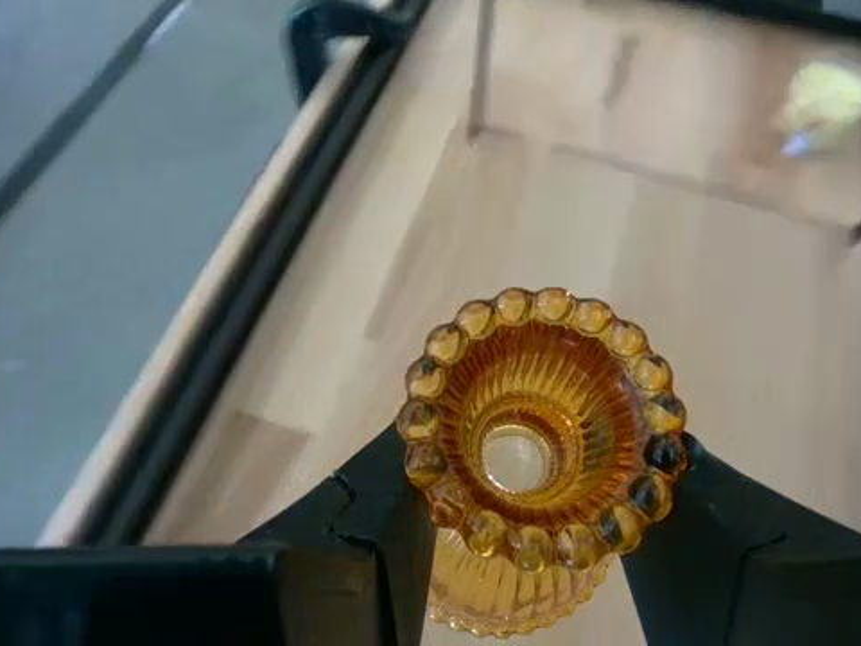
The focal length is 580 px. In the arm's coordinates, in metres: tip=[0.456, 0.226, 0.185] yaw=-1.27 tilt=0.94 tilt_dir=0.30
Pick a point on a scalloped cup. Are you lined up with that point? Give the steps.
Scalloped cup: pixel (619, 532)
Where the gripper would land, going straight down: (523, 430)
Gap right in the image: about 0.009 m
Gap up in the image: about -0.025 m
Image right, in the arm's axes = (cos(yaw), sin(yaw)) = (cos(-1.27), sin(-1.27)) = (0.296, -0.955)
Image up, in the arm's axes = (-sin(yaw), cos(yaw)) = (0.955, 0.296)
Move = gap right * image right + gap up * image up = 0.009 * (0.296, -0.955) + (-0.025) * (0.955, 0.296) = (-0.021, -0.016) m
New position = tip + move = (0.456, 0.226) + (-0.021, -0.016) = (0.435, 0.210) m
Distance to move = sqrt((-0.021)^2 + (-0.016)^2) = 0.026 m
Lined up (within 0.02 m)? 0.026 >= 0.02, so no
